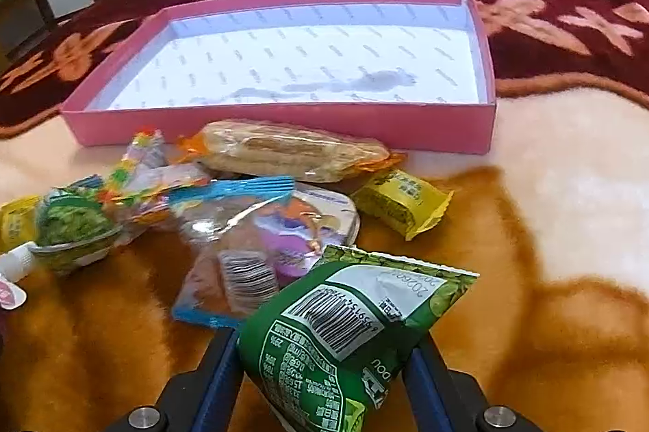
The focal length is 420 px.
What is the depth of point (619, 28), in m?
0.308
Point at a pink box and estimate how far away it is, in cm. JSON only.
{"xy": [393, 64], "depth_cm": 27.4}
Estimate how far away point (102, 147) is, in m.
0.268
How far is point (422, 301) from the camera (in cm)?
10.7
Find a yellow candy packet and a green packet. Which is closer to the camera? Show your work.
Yellow candy packet: at (401, 199), depth ≈ 17.6 cm
Green packet: at (325, 348), depth ≈ 10.0 cm
Compare the depths: 10.0 < 17.6
Closer to the camera: green packet
